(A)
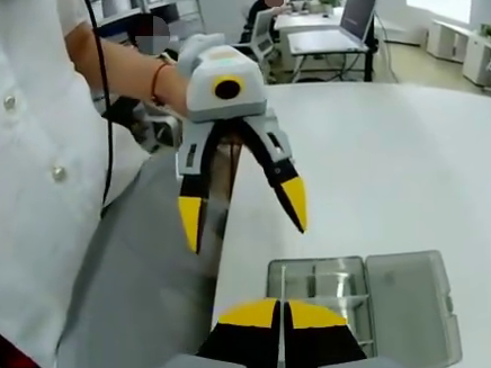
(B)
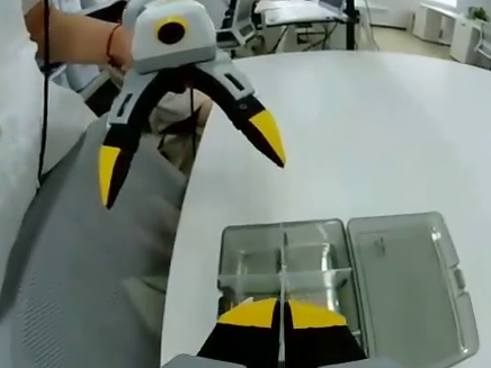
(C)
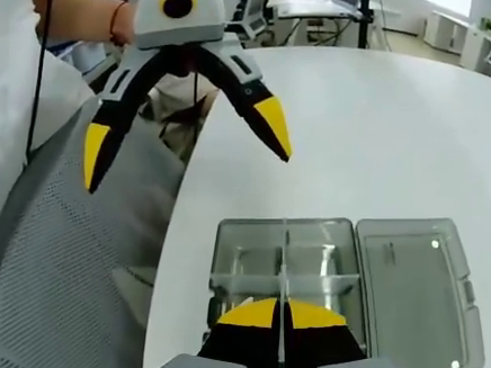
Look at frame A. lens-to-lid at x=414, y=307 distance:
8.1 inches
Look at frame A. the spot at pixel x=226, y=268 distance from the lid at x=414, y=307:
10.4 inches
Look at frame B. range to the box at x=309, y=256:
9.3 inches
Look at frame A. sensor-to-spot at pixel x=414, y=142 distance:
17.0 inches
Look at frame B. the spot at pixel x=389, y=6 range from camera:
114.4 inches
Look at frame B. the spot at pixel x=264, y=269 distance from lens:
9.4 inches
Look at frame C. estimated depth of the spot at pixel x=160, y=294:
8.6 inches
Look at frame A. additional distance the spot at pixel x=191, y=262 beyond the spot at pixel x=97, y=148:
4.4 inches
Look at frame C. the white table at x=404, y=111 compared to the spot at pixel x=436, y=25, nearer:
The white table at x=404, y=111
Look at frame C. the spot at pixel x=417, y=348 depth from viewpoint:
4.7 inches
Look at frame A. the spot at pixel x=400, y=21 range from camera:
117.8 inches
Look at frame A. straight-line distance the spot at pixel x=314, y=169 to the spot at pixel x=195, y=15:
136.0 inches
